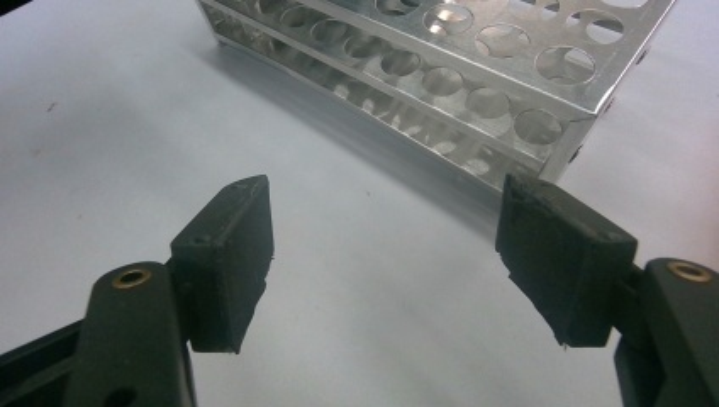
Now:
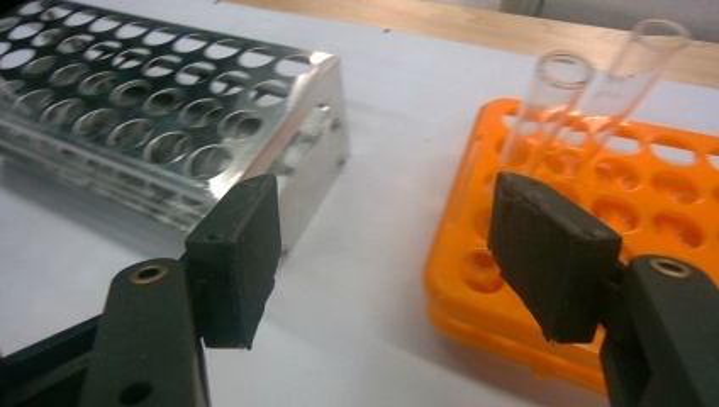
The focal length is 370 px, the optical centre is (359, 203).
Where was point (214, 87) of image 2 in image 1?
out of view
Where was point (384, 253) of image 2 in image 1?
[669, 221]
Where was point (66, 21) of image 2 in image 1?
out of view
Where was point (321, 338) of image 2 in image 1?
hidden
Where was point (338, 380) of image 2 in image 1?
hidden
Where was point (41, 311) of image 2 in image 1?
[275, 201]
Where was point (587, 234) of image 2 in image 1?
on the gripper
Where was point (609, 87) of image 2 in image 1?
out of view
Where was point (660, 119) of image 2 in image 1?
out of view
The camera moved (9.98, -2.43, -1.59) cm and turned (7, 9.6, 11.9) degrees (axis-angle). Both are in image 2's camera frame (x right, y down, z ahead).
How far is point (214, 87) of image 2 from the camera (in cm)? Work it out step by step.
In image 1: out of view, so can't triangulate
Depth ≈ 18.1 cm
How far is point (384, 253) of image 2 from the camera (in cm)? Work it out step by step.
In image 1: (669, 221)
Lens distortion: small
Without the rotation = (669, 221) rotated by (-7, -9.6, -11.9) degrees = (579, 210)
Parallax in x = 579 − 384 = 195 px
Pixels from centre = 579 − 359 = 220 px
Depth = (focal length × move right − pixels from centre × move ahead) / parallax = (370 × 9.98 − 220 × (-1.59)) / 195 = (3692.6 − (-349.8)) / 195 = 4042.4 / 195 = 20.7 cm
